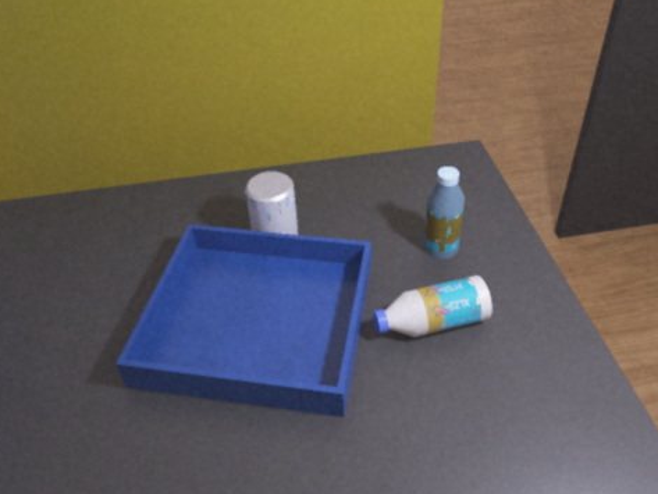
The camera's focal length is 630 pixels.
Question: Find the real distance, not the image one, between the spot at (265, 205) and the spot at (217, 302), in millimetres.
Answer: Approx. 159 mm

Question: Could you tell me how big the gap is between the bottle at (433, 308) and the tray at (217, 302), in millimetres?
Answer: Approx. 19 mm

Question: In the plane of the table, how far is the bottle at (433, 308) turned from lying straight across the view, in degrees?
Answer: Approx. 14°

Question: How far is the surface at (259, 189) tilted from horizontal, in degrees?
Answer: Approx. 2°

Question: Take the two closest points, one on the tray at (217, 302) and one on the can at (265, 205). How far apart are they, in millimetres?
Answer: Approx. 8 mm

